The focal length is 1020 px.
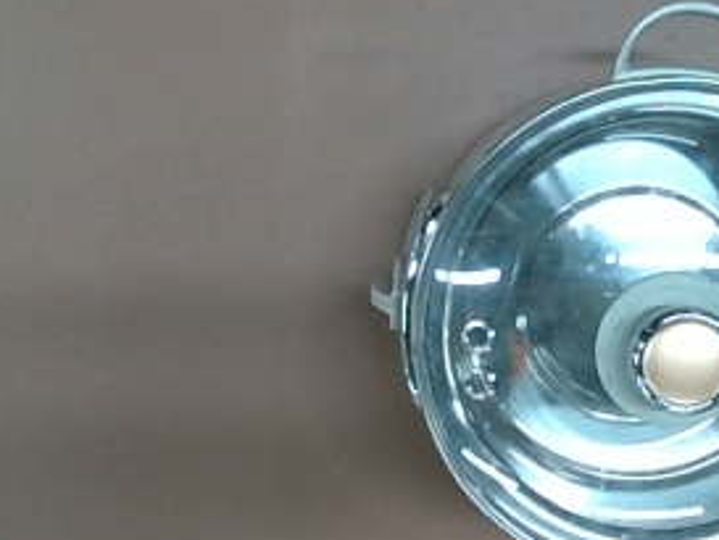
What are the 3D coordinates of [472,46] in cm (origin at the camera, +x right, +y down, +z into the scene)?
(6.6, -12.9, 58.9)

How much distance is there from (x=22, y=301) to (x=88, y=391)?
6.7cm

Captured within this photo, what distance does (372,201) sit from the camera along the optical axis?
60.6cm

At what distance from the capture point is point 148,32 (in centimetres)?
61.2

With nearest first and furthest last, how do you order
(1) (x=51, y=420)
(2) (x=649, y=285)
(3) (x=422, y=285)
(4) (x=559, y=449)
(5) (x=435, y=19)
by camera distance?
(2) (x=649, y=285)
(3) (x=422, y=285)
(4) (x=559, y=449)
(5) (x=435, y=19)
(1) (x=51, y=420)

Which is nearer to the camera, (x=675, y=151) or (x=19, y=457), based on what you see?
(x=675, y=151)

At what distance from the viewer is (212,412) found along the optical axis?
633 mm

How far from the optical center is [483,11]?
1.922ft

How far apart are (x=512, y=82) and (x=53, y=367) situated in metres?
0.33

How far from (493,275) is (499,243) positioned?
17mm

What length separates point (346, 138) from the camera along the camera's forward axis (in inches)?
23.77

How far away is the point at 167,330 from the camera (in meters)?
0.63

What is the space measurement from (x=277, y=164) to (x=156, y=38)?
10.1cm

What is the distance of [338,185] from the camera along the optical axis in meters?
0.61

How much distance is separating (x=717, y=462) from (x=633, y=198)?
150 millimetres

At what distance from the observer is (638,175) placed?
0.53 m

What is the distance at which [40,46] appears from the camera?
2.036 feet

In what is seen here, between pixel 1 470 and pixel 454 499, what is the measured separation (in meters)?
0.28

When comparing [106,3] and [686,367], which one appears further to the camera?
[106,3]

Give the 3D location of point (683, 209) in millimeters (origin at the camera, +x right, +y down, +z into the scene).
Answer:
(173, -32, 531)

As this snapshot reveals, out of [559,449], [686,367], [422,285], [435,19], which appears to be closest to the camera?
[686,367]

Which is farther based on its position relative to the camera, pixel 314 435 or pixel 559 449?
pixel 314 435

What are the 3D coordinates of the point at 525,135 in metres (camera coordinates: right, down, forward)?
(0.076, -0.061, 0.463)
